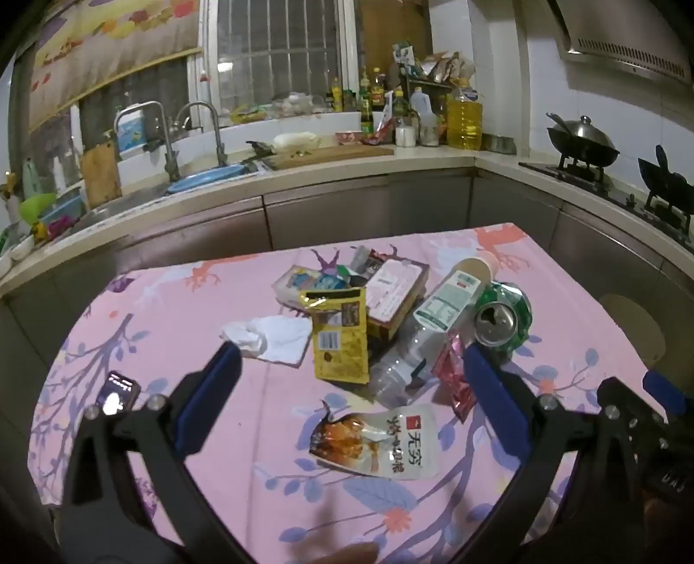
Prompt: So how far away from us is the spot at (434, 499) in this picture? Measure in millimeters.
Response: 179

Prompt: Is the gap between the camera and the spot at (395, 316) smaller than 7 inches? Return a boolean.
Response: false

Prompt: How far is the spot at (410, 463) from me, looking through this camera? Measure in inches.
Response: 8.3

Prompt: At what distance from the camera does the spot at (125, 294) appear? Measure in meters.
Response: 0.461

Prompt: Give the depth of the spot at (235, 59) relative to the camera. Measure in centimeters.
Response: 89.1

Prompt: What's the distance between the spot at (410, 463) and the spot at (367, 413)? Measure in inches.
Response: 2.6

